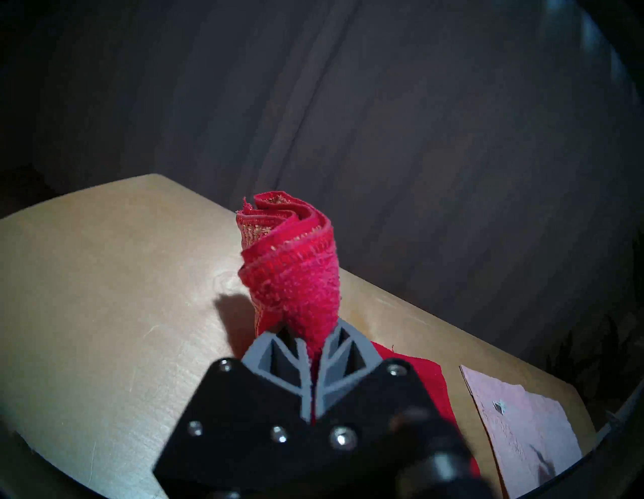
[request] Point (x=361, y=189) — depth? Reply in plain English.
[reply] Point (x=361, y=189) lies at roughly 37.0 inches from the camera.
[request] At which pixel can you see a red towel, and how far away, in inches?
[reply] (x=296, y=279), 3.9 inches
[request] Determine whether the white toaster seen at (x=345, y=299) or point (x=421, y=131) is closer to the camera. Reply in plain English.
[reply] I can't tell, because I don't see any white toaster.
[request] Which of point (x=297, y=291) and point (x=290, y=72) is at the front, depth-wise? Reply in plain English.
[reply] Measured from the camera, the closer of point (x=297, y=291) and point (x=290, y=72) is point (x=297, y=291).
